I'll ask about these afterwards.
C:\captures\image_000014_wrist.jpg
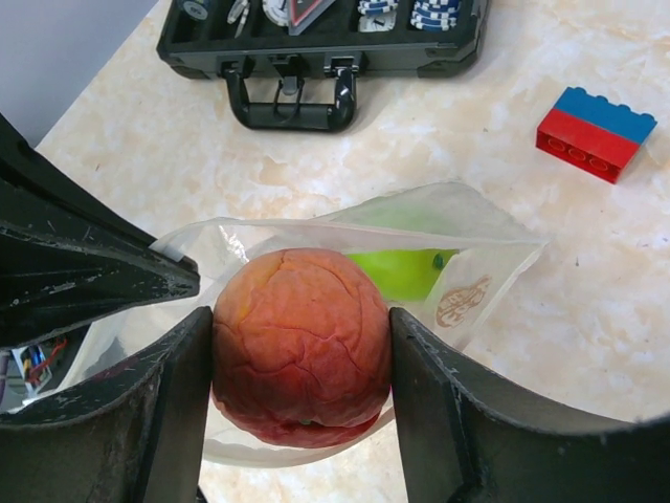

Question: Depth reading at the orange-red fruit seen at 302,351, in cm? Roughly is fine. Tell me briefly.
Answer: The depth is 12 cm.

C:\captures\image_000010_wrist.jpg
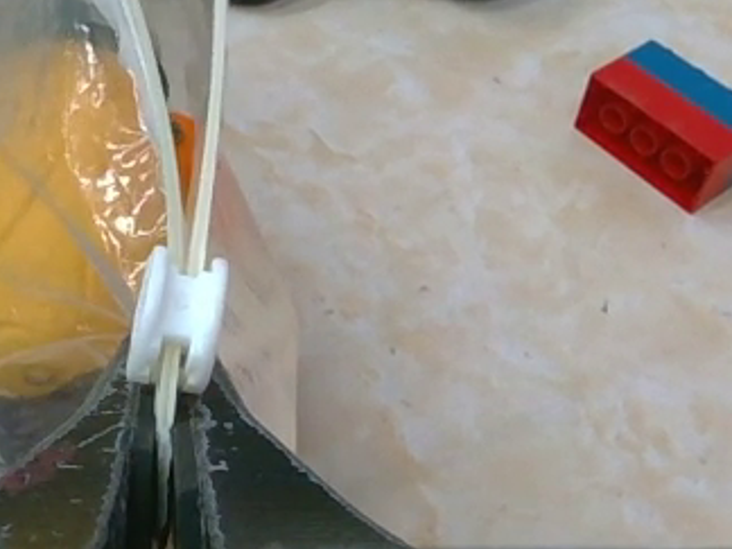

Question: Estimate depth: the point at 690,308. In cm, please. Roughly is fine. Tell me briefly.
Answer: 40 cm.

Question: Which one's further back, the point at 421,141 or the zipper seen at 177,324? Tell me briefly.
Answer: Probably the point at 421,141.

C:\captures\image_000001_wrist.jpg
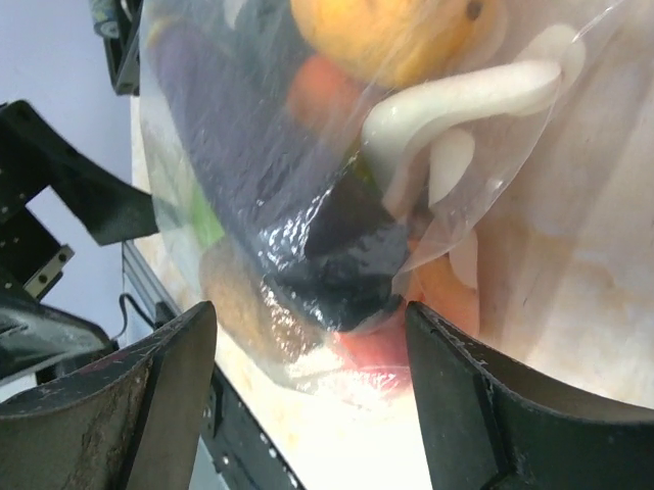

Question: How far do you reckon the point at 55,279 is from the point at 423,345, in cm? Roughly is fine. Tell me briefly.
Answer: Around 25 cm, point to point.

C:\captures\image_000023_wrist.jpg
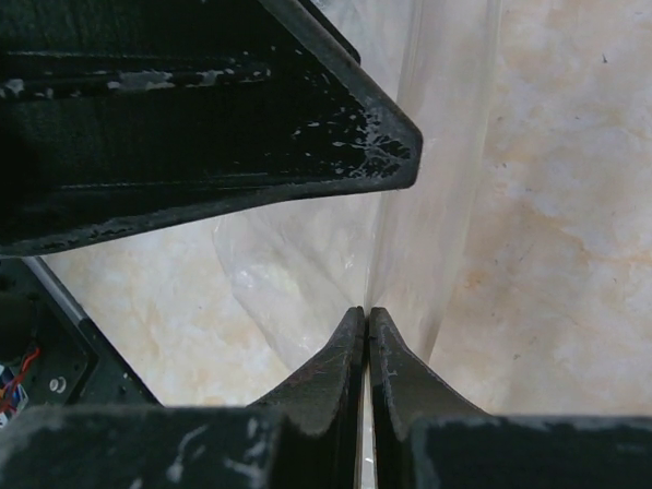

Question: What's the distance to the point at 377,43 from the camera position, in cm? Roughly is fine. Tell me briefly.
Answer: Somewhere near 34 cm.

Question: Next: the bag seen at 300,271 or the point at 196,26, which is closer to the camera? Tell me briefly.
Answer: That would be the point at 196,26.

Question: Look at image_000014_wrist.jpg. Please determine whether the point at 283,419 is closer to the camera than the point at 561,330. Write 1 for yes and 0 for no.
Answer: 1

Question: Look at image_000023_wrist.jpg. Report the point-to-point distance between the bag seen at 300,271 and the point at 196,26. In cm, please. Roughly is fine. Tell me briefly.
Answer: Roughly 27 cm.

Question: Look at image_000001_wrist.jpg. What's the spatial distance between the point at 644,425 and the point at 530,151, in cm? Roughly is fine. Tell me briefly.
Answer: I'd say 14 cm.

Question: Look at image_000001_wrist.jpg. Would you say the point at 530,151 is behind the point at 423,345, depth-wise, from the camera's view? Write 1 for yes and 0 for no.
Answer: 1

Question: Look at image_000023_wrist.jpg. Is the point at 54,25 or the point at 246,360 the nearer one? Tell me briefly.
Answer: It looks like the point at 54,25 is nearer.

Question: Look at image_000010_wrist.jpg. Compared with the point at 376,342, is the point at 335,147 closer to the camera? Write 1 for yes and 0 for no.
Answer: 0

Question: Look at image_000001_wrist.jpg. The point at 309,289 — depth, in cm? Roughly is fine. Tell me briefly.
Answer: The depth is 15 cm.

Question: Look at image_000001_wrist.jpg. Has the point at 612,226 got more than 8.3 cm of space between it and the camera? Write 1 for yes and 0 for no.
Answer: 1

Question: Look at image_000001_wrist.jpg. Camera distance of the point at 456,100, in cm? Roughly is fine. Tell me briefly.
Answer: Roughly 12 cm from the viewpoint.

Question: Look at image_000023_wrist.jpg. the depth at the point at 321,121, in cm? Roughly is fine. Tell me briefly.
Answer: Somewhere near 9 cm.

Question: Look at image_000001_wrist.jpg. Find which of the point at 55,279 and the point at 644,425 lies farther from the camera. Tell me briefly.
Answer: The point at 55,279, by depth.

